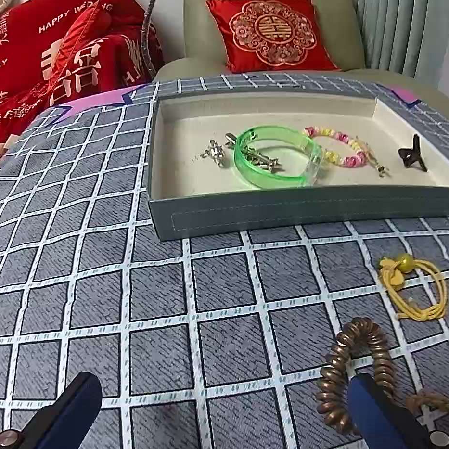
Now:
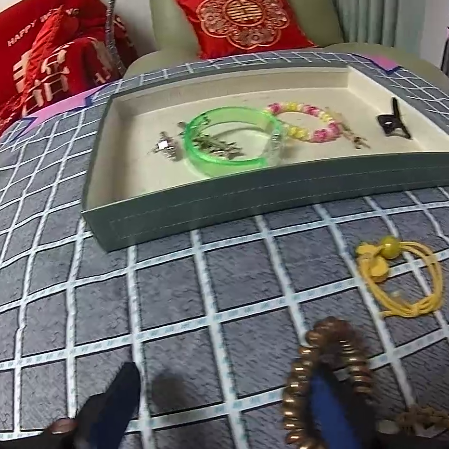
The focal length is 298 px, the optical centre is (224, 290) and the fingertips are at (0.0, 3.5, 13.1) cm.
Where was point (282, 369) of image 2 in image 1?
[319, 352]
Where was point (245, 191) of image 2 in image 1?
[288, 203]
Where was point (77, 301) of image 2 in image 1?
[133, 281]
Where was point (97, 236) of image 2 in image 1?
[156, 226]
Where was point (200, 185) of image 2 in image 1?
[251, 193]
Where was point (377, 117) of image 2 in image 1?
[398, 149]
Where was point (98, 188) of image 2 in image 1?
[156, 183]
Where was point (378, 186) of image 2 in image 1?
[397, 212]
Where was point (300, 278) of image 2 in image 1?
[333, 281]
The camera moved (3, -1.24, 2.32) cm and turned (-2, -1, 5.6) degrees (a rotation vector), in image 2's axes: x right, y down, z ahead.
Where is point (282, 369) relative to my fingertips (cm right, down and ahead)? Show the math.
In image 1: (319, 352)
Lens distortion: too large to triangulate
Depth by eye: about 12.6 cm
Right of the camera: about 2.6 cm
Down from the camera: about 3.5 cm
From the fingertips = (right, down, depth) - fingertips = (2.6, 3.5, 12.6) - (0.0, 3.5, 13.1) = (2.6, 0.0, -0.5) cm
Would closing now pinch that exact spot? maybe
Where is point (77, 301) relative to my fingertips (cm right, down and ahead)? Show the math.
In image 1: (133, 281)
Lens distortion: too large to triangulate
Depth by eye: about 15.6 cm
Right of the camera: about -8.4 cm
Down from the camera: about 0.6 cm
From the fingertips = (right, down, depth) - fingertips = (-8.4, 0.6, 15.6) - (0.0, 3.5, 13.1) = (-8.4, -2.9, 2.5) cm
Would closing now pinch that exact spot? no
